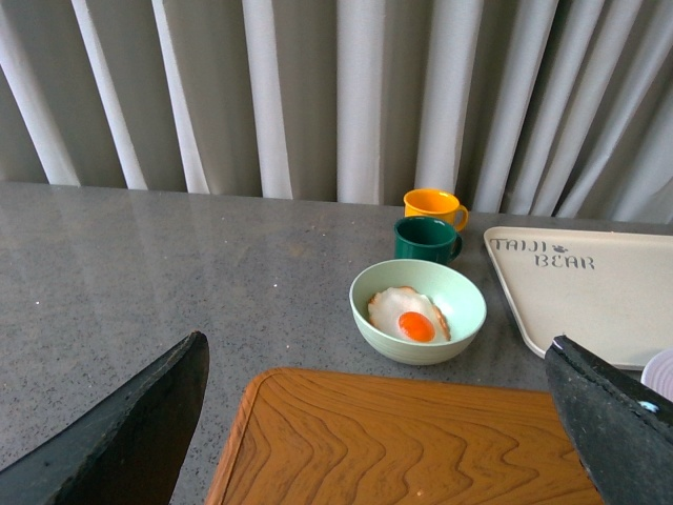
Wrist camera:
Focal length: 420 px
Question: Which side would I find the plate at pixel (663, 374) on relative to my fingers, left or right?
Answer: Right

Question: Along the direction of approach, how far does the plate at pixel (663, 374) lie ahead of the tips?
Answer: 0.201 m

